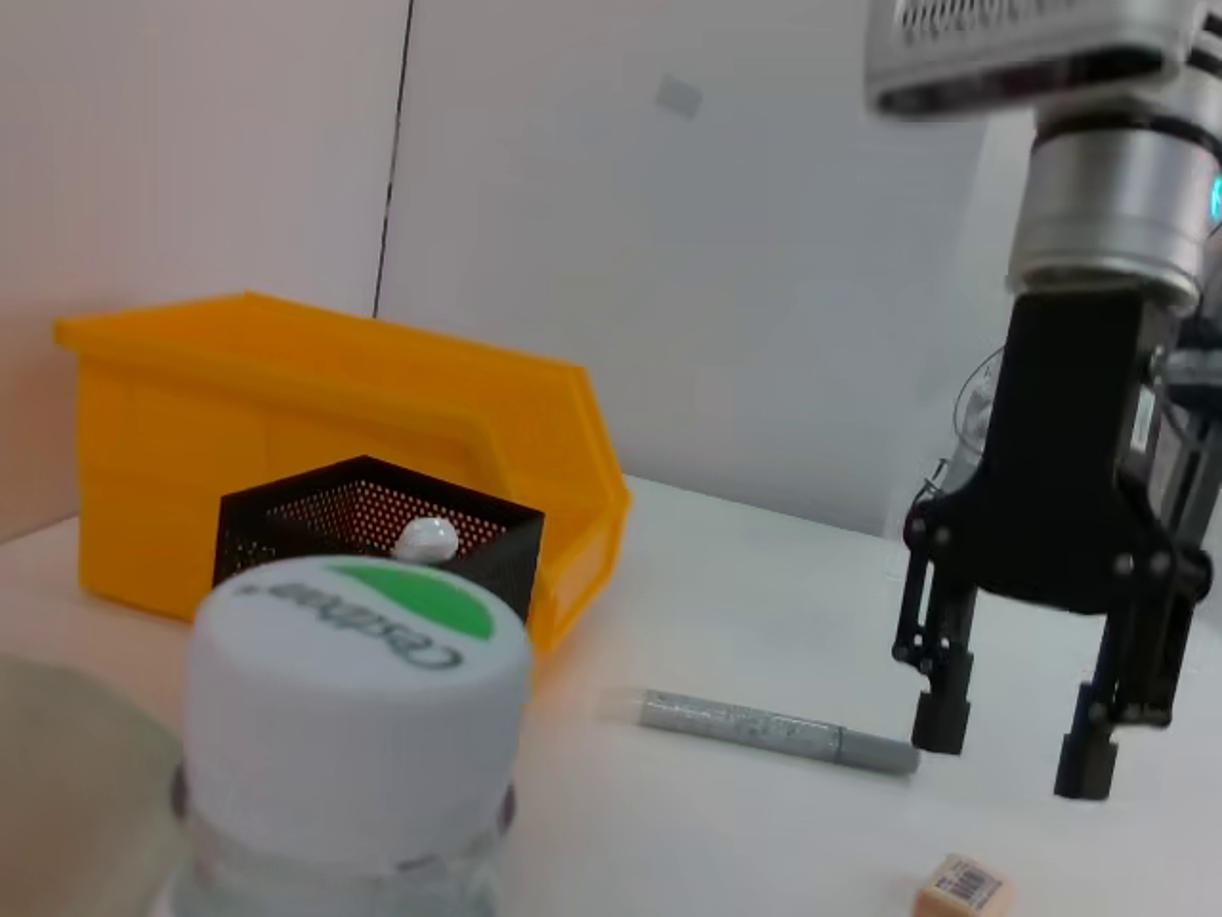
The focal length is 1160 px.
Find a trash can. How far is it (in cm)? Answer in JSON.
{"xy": [287, 440], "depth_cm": 45.1}
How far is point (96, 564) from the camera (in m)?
0.496
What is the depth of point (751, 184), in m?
0.779
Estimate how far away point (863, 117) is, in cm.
75.5
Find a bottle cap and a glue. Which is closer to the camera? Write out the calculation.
Bottle cap: pixel (352, 658), depth ≈ 10.3 cm
Glue: pixel (774, 732), depth ≈ 46.9 cm
Compare the depths: 10.3 < 46.9
Closer to the camera: bottle cap
